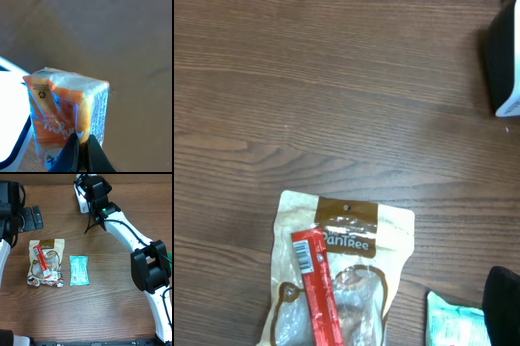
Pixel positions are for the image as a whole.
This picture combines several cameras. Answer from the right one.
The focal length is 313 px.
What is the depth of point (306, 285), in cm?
31.7
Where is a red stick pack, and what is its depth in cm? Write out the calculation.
Location: (319, 289)
Endpoints: (304, 291), (331, 286)
Size in the image = √((331 − 304)² + (291 − 286)²) = 27 px
True size ≈ 2.7 cm
Depth = focal length × true size ÷ size in the image = 313 × 2.7 ÷ 27 = 31.3 cm
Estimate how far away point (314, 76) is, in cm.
39.2
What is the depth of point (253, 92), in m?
0.387
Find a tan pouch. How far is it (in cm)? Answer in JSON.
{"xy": [338, 269], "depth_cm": 32.5}
